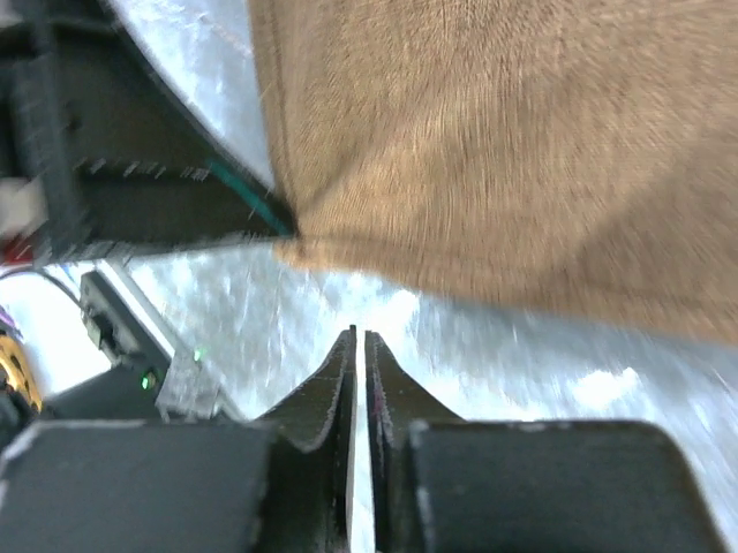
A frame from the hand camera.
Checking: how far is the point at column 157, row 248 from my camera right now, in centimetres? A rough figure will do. Roughly 13 centimetres.
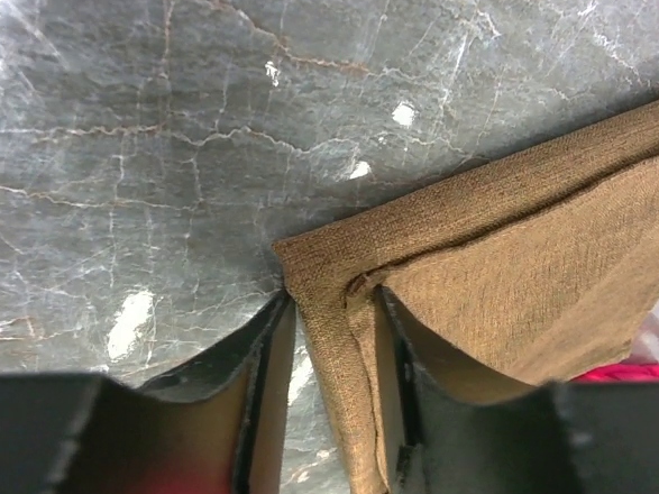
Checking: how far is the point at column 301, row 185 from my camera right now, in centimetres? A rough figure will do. Roughly 12 centimetres.
